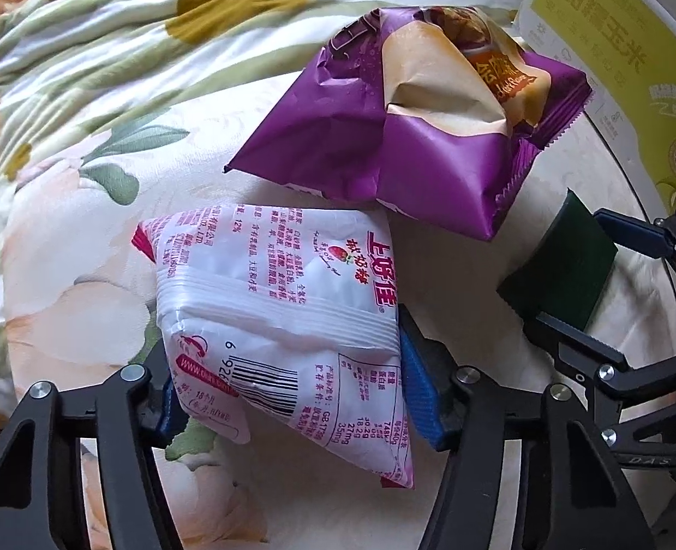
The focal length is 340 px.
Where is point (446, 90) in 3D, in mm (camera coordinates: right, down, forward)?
(32, -50, 81)

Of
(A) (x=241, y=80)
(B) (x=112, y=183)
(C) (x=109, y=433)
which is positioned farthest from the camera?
(A) (x=241, y=80)

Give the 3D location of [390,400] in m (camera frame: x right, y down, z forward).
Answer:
(0.017, 0.038, 0.097)

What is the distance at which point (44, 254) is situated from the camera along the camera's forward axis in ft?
0.402

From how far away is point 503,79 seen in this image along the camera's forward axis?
0.330ft

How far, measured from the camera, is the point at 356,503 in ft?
0.392

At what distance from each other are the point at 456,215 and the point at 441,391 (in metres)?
0.045

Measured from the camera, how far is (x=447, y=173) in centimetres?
7.9

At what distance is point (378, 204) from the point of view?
13.3 cm

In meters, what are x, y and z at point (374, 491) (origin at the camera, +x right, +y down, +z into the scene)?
(0.018, 0.093, 0.122)

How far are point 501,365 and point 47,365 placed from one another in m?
0.213

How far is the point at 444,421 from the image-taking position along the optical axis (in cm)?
7.6

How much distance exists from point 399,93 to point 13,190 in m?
0.231

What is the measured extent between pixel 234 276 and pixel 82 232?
4.25 inches

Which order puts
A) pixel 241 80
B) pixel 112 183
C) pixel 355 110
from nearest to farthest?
pixel 355 110
pixel 112 183
pixel 241 80

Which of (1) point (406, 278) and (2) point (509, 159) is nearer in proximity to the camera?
(2) point (509, 159)

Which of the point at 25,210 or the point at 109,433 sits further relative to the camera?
the point at 25,210

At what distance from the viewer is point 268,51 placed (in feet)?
1.343

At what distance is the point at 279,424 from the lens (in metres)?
0.125

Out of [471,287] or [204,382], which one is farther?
[471,287]

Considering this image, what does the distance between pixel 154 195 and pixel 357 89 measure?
107 mm

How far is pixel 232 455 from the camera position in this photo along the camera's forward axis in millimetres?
118

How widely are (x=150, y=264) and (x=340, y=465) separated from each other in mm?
119
